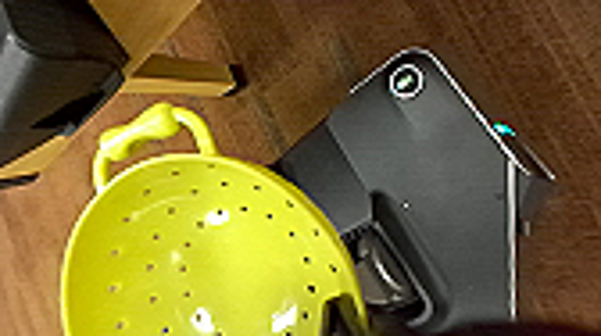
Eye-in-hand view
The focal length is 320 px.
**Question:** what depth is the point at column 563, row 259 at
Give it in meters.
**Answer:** Roughly 0.711 m

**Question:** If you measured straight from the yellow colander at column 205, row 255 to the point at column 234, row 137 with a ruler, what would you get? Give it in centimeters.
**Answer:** Roughly 104.8 cm

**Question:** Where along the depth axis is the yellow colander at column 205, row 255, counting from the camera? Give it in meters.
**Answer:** Roughly 0.168 m

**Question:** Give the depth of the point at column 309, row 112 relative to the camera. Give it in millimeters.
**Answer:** Roughly 991 mm

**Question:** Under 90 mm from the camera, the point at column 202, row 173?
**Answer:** No

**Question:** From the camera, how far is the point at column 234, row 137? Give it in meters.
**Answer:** Roughly 1.186 m

